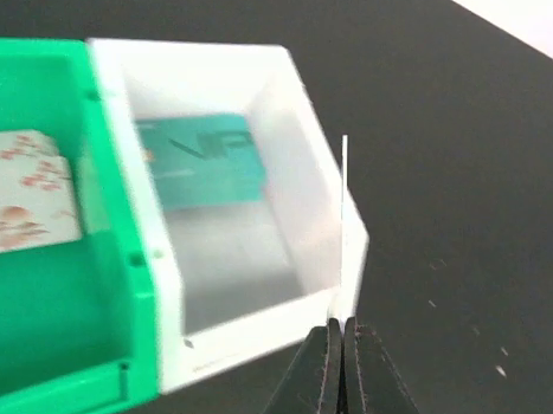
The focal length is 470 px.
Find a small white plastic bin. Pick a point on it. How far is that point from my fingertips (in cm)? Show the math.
Where the fingertips would meet: pixel (342, 349), depth ≈ 9.6 cm
Small white plastic bin: pixel (252, 273), depth ≈ 30.7 cm
Ahead = object depth - fingertip depth = 30.7 - 9.6 = 21.1 cm
Right of the fingertips ≈ -5.8 cm
Down from the fingertips ≈ 2.3 cm
Straight-line distance = √(ahead² + right² + down²) = √(21.1² + (-5.8)² + 2.3²) = 22.0 cm
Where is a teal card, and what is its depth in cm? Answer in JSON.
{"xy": [203, 159], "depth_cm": 31.2}
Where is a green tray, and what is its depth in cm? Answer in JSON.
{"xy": [58, 330], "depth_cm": 24.0}
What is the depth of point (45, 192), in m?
0.258
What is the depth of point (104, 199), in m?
0.211
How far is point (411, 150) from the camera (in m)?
0.448
